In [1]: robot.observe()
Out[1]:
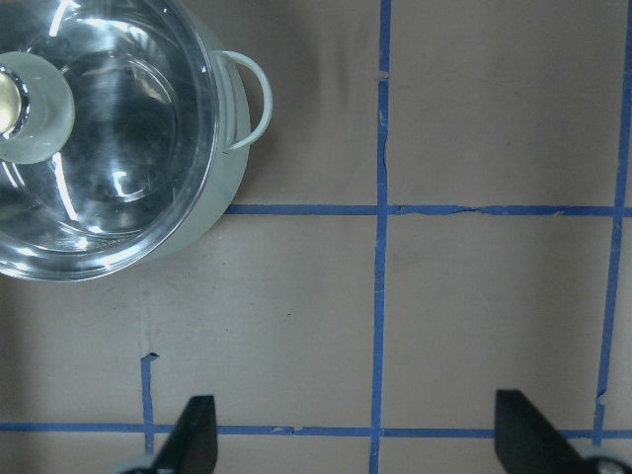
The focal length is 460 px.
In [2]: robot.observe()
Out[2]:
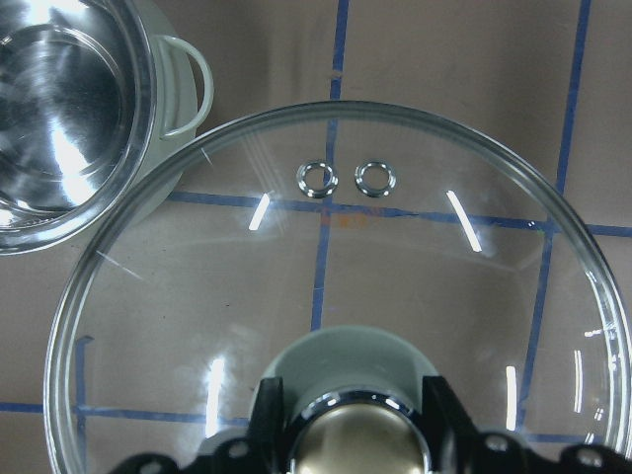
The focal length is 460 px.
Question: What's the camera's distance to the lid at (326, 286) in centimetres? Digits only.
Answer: 47.3

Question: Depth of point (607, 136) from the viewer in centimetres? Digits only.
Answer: 46.0

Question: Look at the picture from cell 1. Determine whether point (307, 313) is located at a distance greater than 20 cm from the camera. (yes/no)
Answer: yes

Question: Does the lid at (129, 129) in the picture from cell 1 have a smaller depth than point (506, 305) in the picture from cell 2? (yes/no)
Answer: yes

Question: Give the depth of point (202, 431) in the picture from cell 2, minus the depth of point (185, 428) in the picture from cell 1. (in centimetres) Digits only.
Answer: 36.6

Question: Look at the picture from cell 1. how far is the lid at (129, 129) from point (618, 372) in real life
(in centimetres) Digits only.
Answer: 54.4

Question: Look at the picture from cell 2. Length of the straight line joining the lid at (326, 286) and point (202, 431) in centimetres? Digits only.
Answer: 20.6

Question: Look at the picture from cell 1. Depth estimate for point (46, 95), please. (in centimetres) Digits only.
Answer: 27.7

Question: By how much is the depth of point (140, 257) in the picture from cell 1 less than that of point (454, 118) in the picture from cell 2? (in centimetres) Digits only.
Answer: 11.7

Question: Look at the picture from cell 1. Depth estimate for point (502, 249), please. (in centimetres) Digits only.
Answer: 46.1

